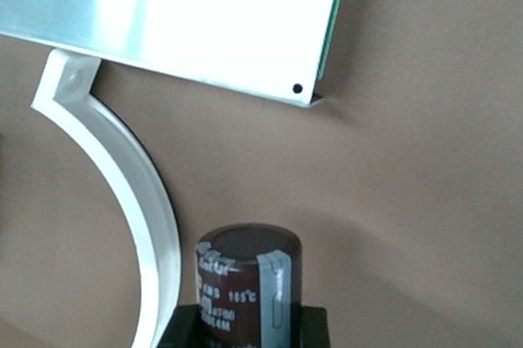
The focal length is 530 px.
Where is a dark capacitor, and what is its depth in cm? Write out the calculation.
Location: (247, 314)
Edges: (201, 317), (299, 317)
Apparent size = 299 - 201 = 98 px
Actual size ≈ 2.7 cm
Depth = focal length · actual size / apparent size = 530 · 2.7 / 98 = 14.6 cm
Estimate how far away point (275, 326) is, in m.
0.144
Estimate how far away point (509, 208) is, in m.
0.198
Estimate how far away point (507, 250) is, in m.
0.201
